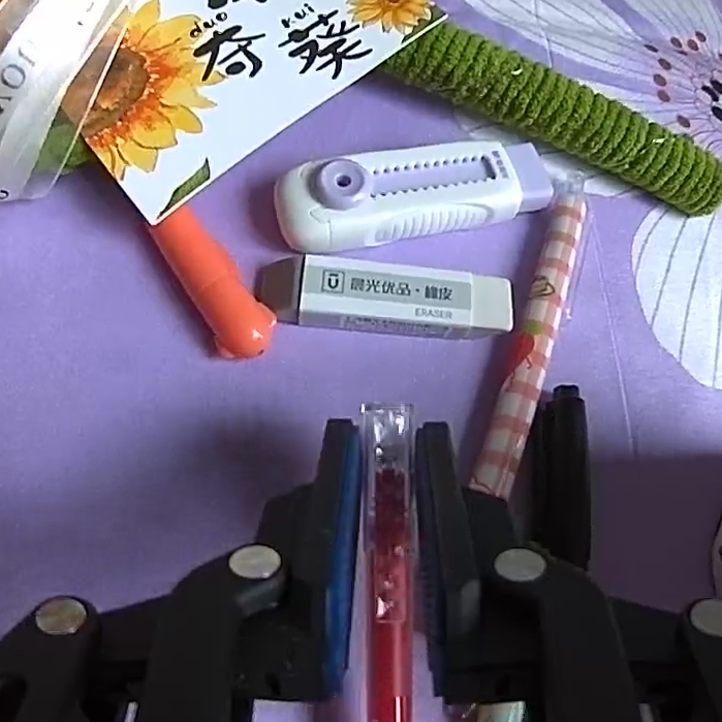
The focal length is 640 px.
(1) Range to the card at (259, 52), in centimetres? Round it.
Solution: Roughly 17 centimetres.
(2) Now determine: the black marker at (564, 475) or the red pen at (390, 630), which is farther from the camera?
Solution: The black marker.
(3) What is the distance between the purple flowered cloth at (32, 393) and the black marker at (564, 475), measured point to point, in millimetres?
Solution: Roughly 135 millimetres.
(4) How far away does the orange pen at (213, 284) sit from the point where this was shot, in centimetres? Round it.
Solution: Roughly 15 centimetres.
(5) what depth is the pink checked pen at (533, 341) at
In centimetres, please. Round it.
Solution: Roughly 16 centimetres.
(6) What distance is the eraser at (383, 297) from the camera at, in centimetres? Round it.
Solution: Roughly 16 centimetres.
